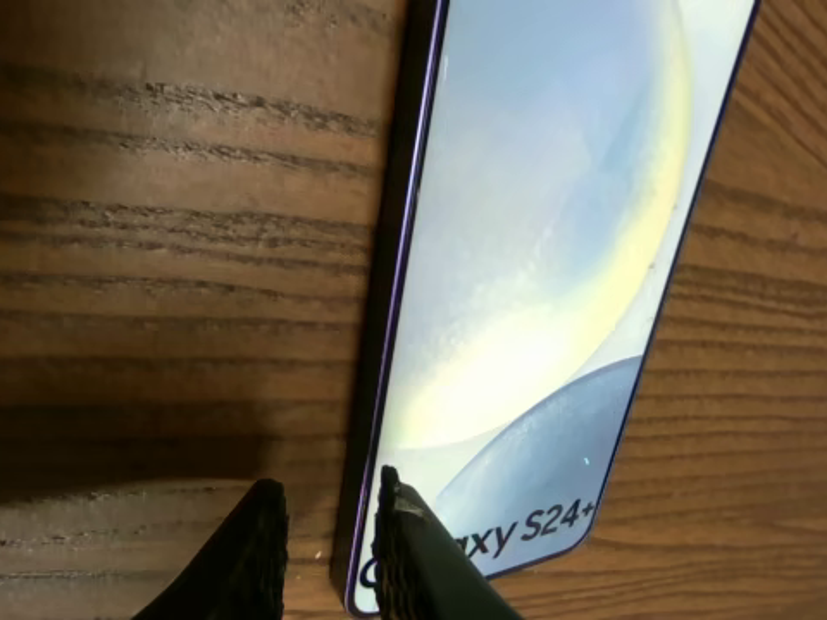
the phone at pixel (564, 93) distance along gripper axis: 3.3cm
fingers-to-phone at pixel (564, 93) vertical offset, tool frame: 6.4cm up
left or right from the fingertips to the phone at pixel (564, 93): right
